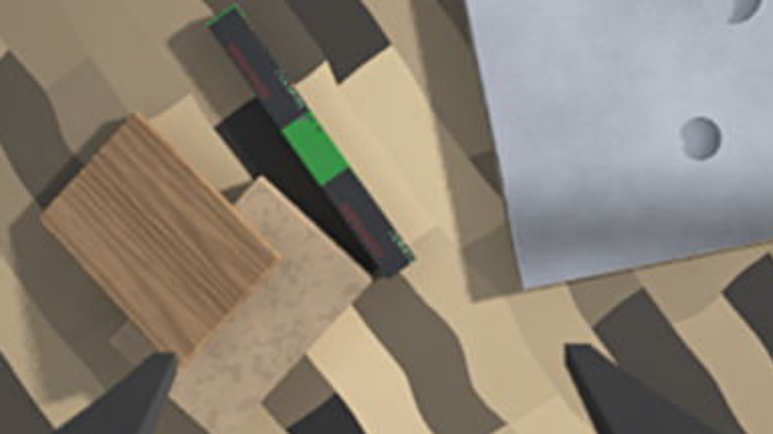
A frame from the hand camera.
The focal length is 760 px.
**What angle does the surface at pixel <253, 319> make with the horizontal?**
Approx. 0°.

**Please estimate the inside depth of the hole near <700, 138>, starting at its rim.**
Approx. 0.005 m.

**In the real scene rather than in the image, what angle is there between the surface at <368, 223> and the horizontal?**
Approx. 0°.

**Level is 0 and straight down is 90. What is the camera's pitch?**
Approx. 83°.

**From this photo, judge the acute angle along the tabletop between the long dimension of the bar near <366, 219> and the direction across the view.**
Approx. 55°.

